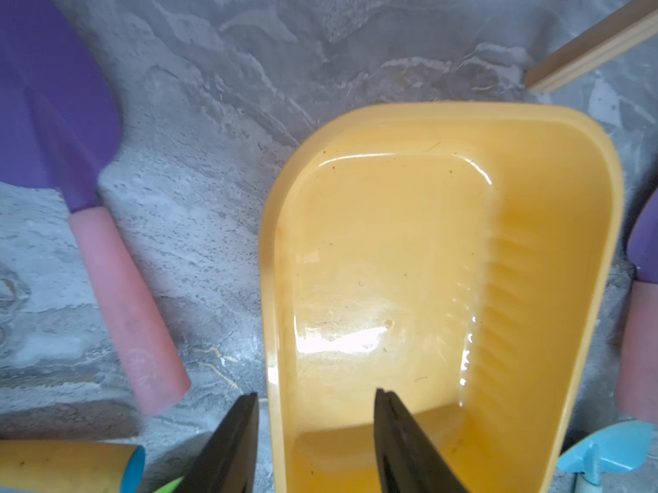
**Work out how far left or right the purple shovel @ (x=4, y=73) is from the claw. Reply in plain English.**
Looks like 13.6 cm left.

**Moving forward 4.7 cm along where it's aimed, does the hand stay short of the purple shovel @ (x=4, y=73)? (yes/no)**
Yes

